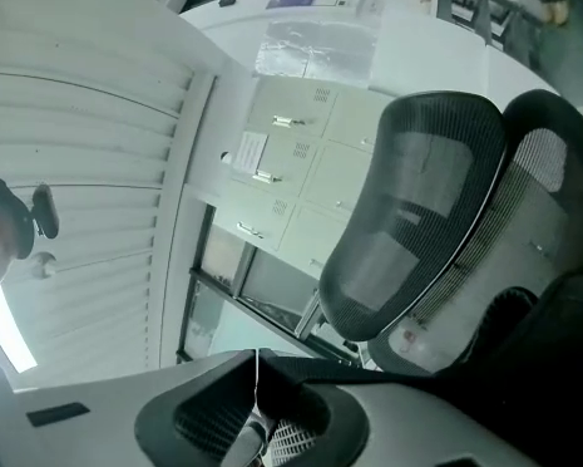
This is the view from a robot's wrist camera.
**Question:** What depth does the camera see the spot at x=147, y=217 at? Give it in meters. Answer in JSON.
**Answer:** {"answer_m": 1.61}

**Question:** Of the spot at x=93, y=318 and the spot at x=416, y=133, which has the smaller depth? Answer in JSON.
**Answer:** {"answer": "spot at x=416, y=133"}

**Question:** what is distance of the spot at x=347, y=139 to the camera
Give it in meters. Answer in JSON.
**Answer:** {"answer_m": 0.81}

